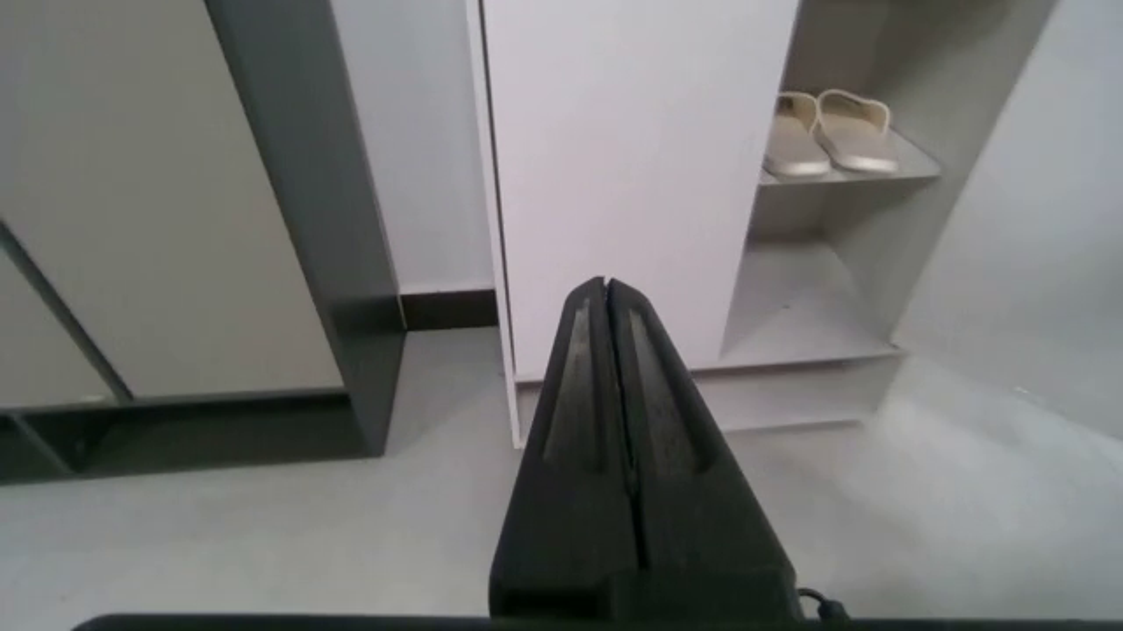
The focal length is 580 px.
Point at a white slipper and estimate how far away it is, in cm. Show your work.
Location: (851, 130)
Endpoints: (817, 128), (888, 133)
Size in the image = sqrt((888 - 817)^2 + (133 - 128)^2) = 71 px
True size: about 7.7 cm
Depth = focal length * true size / size in the image = 580 * 7.7 / 71 = 62.9 cm
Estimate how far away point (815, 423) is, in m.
0.727
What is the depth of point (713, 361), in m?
0.647
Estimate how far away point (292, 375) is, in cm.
60.5
